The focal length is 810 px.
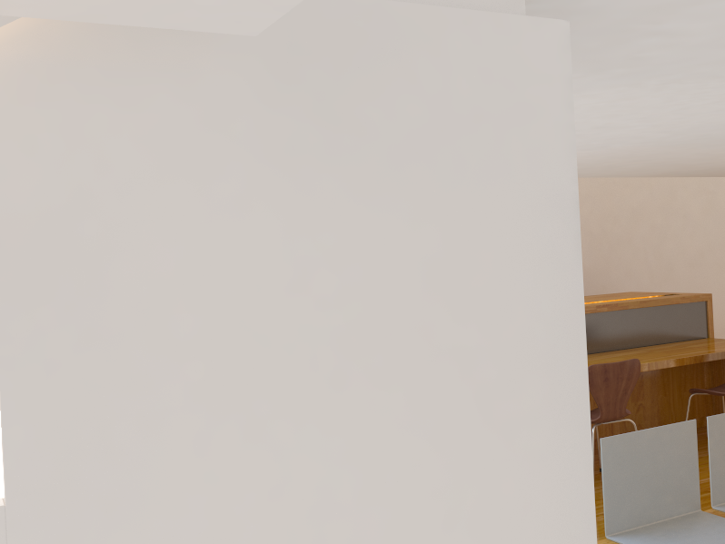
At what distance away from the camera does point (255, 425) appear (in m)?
0.56

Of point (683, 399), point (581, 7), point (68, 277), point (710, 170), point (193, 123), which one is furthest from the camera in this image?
point (683, 399)

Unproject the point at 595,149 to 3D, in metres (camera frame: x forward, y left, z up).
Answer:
(1.94, -0.56, 0.29)

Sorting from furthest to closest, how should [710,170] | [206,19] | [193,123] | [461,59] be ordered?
[710,170], [461,59], [193,123], [206,19]

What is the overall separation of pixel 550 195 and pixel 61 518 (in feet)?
1.48

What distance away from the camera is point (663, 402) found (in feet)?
18.0

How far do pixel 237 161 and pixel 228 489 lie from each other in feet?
0.74

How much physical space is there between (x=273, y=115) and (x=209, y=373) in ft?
0.61

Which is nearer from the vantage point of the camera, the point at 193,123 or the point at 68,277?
the point at 68,277

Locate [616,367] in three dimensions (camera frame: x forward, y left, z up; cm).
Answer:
(426, -133, -50)

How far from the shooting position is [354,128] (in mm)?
600

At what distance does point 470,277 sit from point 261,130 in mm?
206

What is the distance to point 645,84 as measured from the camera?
3.81 ft

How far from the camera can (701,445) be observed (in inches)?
203

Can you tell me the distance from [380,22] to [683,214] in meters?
7.69

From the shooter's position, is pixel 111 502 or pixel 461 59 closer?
pixel 111 502

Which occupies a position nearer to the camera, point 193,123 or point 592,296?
point 193,123

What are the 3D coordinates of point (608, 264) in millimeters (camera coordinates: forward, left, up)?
(8566, -2603, 78)

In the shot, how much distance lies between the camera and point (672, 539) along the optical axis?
267cm

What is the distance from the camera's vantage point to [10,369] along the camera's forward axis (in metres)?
0.49

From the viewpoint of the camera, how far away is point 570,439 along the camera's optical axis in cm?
70

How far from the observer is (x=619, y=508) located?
2746 millimetres

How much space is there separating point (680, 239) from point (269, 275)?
7.81 meters
